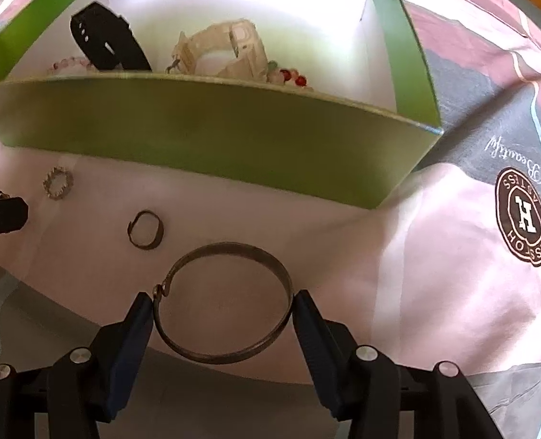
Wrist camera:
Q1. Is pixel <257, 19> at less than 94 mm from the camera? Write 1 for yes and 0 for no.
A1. 0

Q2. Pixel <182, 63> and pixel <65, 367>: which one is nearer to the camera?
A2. pixel <65, 367>

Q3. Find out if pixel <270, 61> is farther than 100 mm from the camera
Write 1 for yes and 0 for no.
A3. 1

